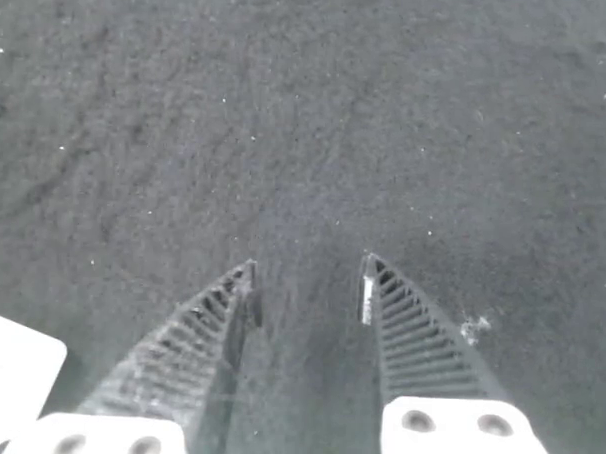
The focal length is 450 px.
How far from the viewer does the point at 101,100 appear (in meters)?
0.16

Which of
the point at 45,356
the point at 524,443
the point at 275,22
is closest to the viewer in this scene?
the point at 524,443

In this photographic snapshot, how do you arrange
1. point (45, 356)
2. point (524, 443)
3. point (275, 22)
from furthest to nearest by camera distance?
point (275, 22) > point (45, 356) > point (524, 443)

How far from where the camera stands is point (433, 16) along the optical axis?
0.17 metres

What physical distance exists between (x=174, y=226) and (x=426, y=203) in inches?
3.42

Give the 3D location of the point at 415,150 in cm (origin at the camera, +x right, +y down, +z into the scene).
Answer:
(4.0, -2.7, 15.9)

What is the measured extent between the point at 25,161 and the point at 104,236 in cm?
4.0

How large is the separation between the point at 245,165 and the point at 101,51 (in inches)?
2.72

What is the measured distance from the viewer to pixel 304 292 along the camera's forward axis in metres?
0.15

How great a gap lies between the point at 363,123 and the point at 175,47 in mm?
75

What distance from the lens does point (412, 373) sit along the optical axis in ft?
0.28

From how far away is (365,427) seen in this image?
145mm

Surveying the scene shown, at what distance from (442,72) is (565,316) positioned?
93 mm

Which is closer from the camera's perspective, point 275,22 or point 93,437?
point 93,437

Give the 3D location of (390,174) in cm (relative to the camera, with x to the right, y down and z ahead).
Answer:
(3.0, -1.8, 15.8)

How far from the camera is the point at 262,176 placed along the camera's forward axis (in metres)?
0.16

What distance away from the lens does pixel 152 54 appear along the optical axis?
16.6 cm

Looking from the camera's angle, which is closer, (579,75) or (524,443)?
(524,443)

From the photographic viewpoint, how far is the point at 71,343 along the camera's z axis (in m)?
0.15

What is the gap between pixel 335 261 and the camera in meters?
0.15

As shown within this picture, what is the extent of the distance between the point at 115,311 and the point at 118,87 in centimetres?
8.0

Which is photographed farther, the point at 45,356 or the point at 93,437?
the point at 45,356

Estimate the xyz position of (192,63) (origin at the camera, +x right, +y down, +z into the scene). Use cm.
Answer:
(-4.0, -6.0, 16.5)
